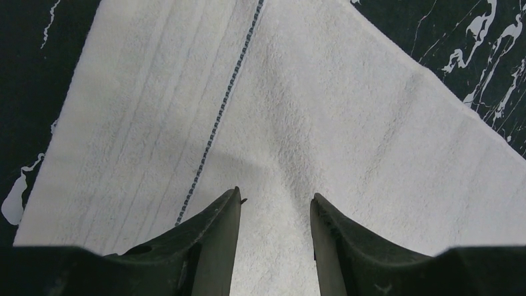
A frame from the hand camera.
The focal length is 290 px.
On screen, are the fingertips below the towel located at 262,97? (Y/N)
Y
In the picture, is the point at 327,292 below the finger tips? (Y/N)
Y
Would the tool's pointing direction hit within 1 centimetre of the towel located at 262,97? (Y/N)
N
